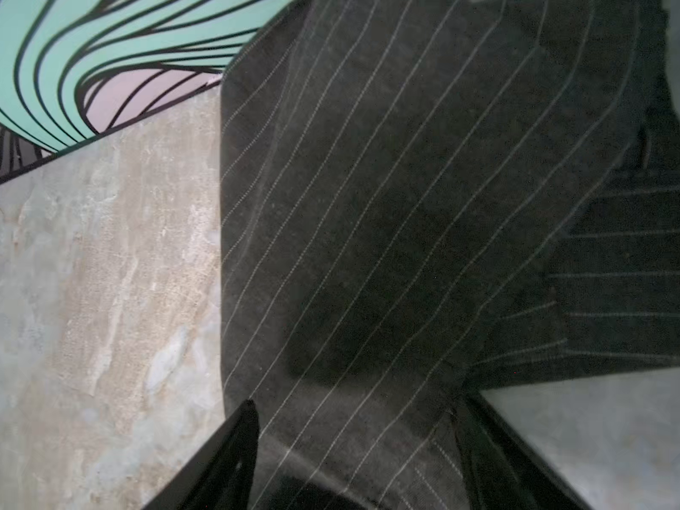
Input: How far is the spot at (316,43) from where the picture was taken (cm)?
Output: about 10.3 cm
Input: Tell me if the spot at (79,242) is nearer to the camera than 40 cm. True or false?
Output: true
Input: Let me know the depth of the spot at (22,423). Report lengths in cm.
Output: about 18.7 cm
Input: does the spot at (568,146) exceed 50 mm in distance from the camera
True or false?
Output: true
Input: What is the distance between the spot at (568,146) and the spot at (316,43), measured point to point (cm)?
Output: about 8.8 cm
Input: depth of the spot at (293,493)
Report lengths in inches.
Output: about 4.2 in
